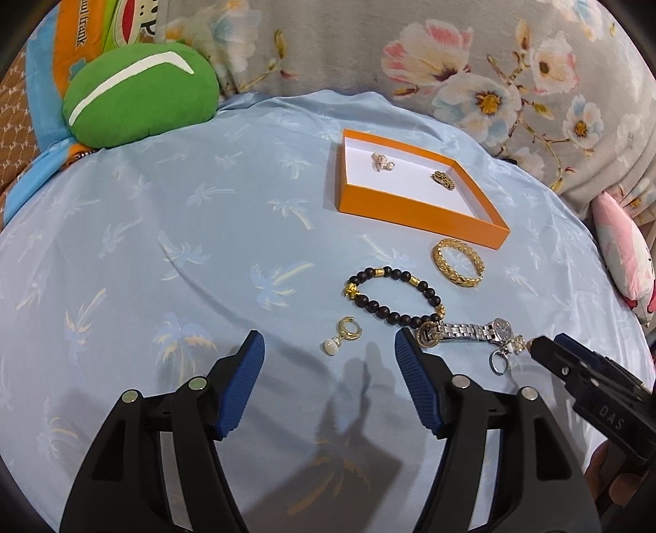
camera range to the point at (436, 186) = 34.7 centimeters
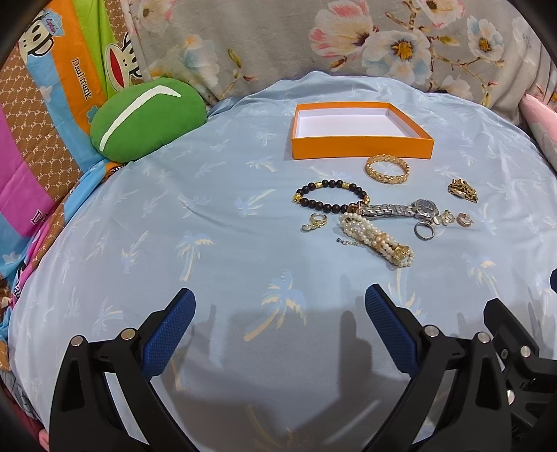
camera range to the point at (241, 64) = 48.2 centimeters
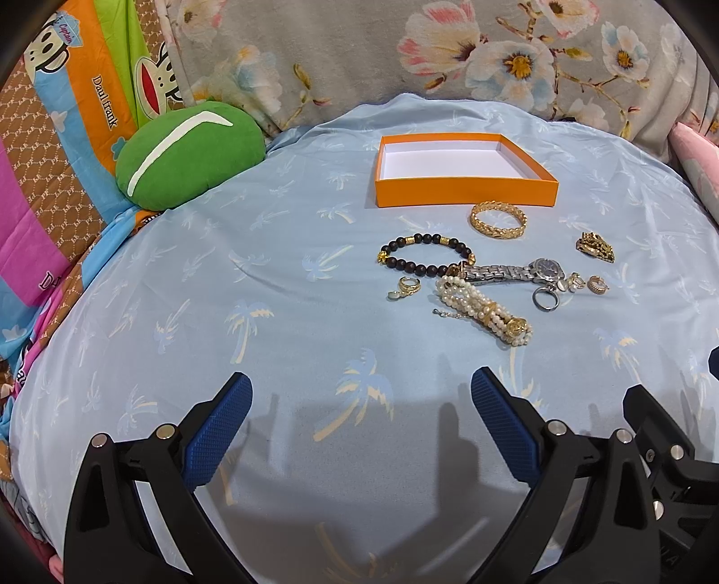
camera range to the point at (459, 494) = 9.4 centimeters
